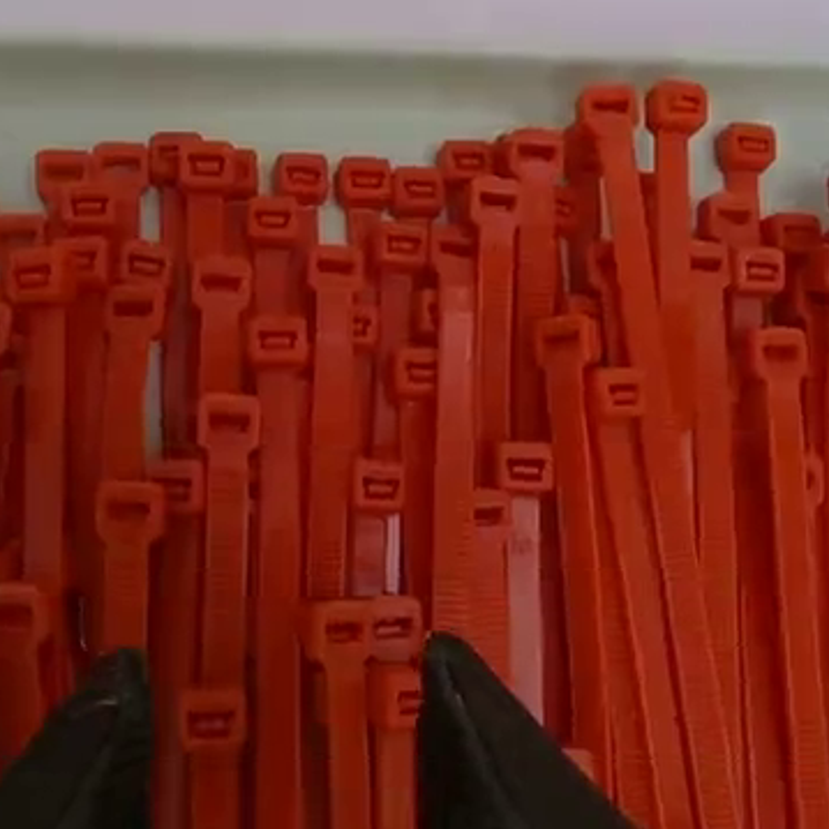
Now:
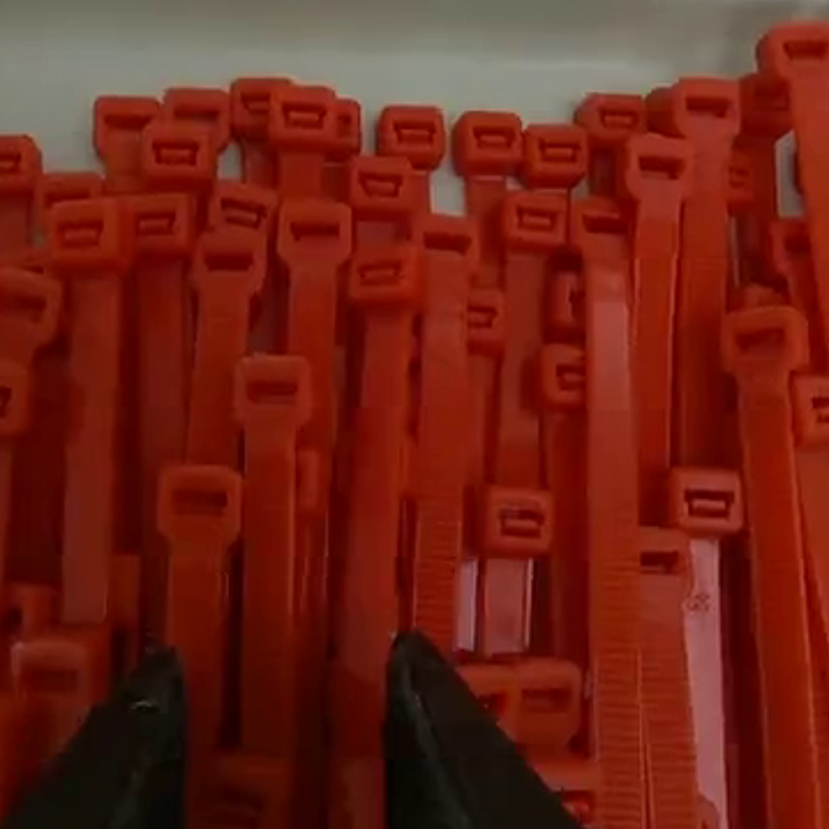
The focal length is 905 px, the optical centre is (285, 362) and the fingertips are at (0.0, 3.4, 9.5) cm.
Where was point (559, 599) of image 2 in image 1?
[409, 547]
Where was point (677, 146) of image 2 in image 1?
[511, 186]
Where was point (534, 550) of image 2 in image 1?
[390, 509]
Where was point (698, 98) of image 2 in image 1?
[529, 145]
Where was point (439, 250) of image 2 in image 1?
[328, 273]
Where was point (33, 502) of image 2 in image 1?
out of view
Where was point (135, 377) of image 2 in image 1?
[73, 382]
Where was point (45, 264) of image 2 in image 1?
out of view
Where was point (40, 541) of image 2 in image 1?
out of view
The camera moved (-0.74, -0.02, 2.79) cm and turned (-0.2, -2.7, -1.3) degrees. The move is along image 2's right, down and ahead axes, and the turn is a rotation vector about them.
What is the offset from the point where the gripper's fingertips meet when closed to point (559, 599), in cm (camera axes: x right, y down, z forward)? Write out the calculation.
Match in image 1: (409, 547)
Lens distortion: small
Corrected for the turn = (409, 547) rotated by (0.2, 2.7, 1.3) degrees = (448, 548)
Disparity in x = 448 - 559 = -111 px
Pixels from centre = 448 - 285 = 163 px
Depth = (focal length * move right - pixels from centre * move ahead) / disparity = (905 * (-0.74) - 163 * 2.79) / (-111) = (-669.7 - 454.77) / (-111) = -1124.47 / (-111) = 10.1 cm
Right of the camera = (x - centre x) * depth / focal length = (559 - 285) * 10.1 / 905 = 3.1 cm
Down from the camera = (y - centre y) * depth / focal length = (599 - 362) * 10.1 / 905 = 2.6 cm
From the fingertips = (right, down, depth) - fingertips = (3.1, 2.6, 10.1) - (0.0, 3.4, 9.5) = (3.1, -0.8, 0.6) cm
Between the fingers? maybe
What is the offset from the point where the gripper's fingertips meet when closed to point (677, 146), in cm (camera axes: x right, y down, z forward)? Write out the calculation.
Match in image 1: (511, 186)
Lens distortion: small
Corrected for the turn = (511, 186) rotated by (0.2, 2.7, 1.3) degrees = (561, 186)
Disparity in x = 561 - 677 = -116 px
Pixels from centre = 561 - 285 = 276 px
Depth = (focal length * move right - pixels from centre * move ahead) / disparity = (905 * (-0.74) - 276 * 2.79) / (-116) = (-669.7 - 770.04) / (-116) = -1439.74 / (-116) = 12.4 cm
Right of the camera = (x - centre x) * depth / focal length = (677 - 285) * 12.4 / 905 = 5.4 cm
Down from the camera = (y - centre y) * depth / focal length = (146 - 362) * 12.4 / 905 = -3.0 cm
From the fingertips = (right, down, depth) - fingertips = (5.4, -3.0, 12.4) - (0.0, 3.4, 9.5) = (5.4, -6.4, 2.9) cm
Between the fingers? no
